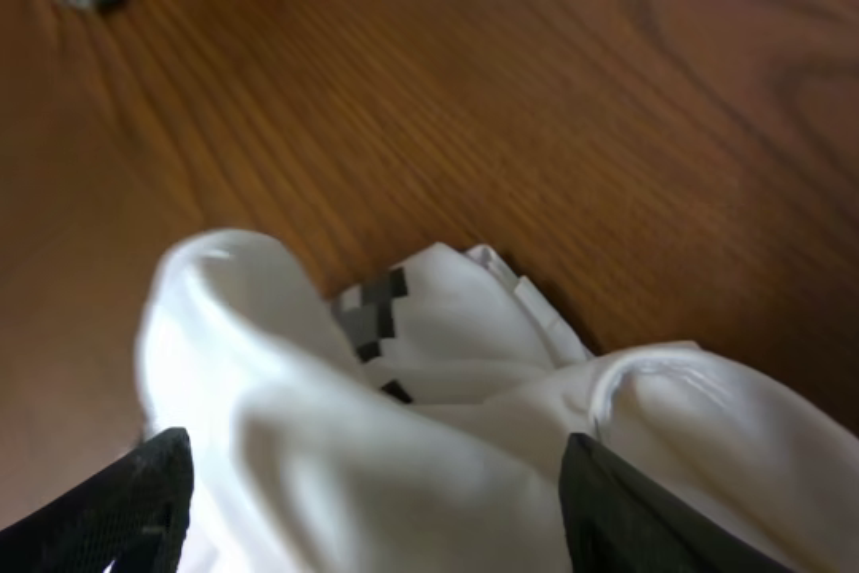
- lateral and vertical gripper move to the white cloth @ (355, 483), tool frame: 1 centimeter to the left, 7 centimeters down
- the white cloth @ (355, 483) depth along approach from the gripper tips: 7 centimeters
